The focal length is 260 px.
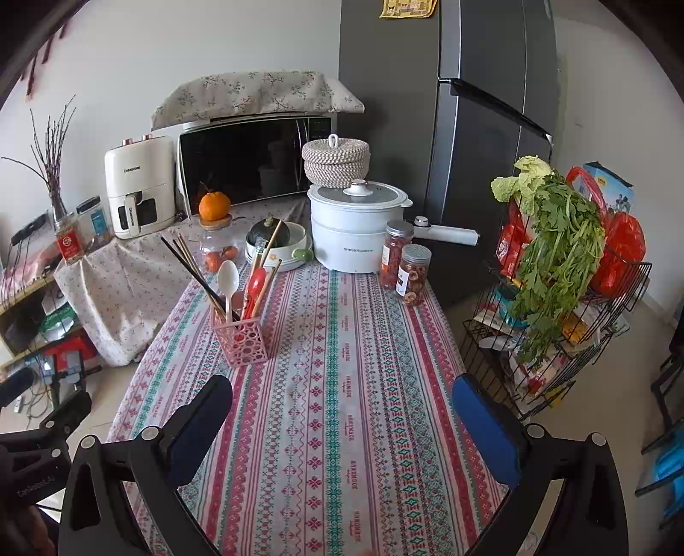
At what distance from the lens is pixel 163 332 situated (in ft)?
1.47

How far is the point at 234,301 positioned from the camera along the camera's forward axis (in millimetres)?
406

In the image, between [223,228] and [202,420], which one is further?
[223,228]

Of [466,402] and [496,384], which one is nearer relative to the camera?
[466,402]

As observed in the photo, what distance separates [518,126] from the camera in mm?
629

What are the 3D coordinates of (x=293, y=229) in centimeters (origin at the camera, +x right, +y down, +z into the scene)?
(-12.9, -18.2, 65.2)

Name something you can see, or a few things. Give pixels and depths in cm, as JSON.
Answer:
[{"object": "pink perforated plastic holder", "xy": [242, 340], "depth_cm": 37.9}, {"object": "patterned tablecloth", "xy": [342, 385], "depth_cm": 39.3}]

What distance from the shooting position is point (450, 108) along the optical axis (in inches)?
19.67

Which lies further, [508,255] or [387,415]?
[508,255]

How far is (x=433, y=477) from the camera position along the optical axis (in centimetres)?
26.6

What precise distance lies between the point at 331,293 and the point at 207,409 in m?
0.49

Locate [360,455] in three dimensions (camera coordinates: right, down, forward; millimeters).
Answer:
(22, 200, 300)

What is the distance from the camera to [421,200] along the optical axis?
720 mm

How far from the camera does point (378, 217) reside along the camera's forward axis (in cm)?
52.4

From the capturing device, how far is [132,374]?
2.246ft

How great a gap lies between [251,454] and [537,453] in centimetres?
33.9

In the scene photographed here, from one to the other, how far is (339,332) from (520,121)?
38.42 inches

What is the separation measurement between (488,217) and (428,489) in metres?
0.88
